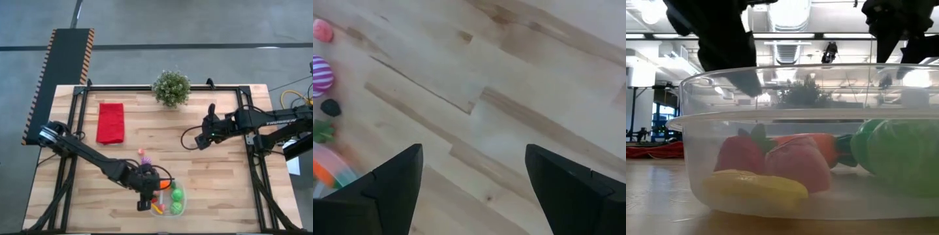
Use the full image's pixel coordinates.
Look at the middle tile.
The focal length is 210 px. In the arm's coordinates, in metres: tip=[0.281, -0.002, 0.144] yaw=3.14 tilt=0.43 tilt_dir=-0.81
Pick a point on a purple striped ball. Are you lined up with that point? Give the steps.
Purple striped ball: at (313, 73)
Spot straight below the gripper: (508, 125)
Offset right in the image ≈ -0.246 m
Offset up in the image ≈ 0.067 m
Image right, in the arm's axes = (cos(yaw), sin(yaw)) = (cos(3.14), sin(3.14)) = (-1.000, 0.002)
Image up, in the arm's axes = (-sin(yaw), cos(yaw)) = (-0.002, -1.000)
Move = offset right × image right + offset up × image up = -0.246 × (-1.000, 0.002) + 0.067 × (-0.002, -1.000) = (0.246, -0.067) m
Target = tip + move = (0.281, -0.002) + (0.246, -0.067) = (0.527, -0.069) m
Distance to move = √(0.246² + (-0.067)²) = 0.255 m
Lined up (within 0.02 m)? 0.255 ≥ 0.02, so no
